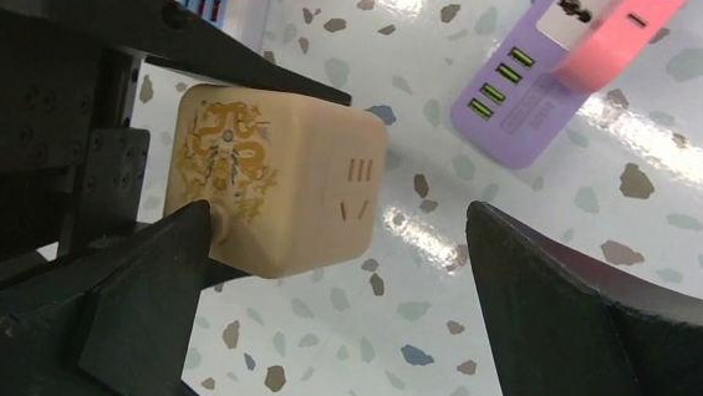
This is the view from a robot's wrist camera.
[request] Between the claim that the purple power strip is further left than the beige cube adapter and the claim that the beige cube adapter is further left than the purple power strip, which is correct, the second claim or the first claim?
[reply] the second claim
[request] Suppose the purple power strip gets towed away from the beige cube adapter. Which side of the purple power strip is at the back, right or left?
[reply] left
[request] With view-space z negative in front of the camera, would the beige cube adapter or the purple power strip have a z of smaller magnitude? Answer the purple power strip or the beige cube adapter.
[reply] the beige cube adapter
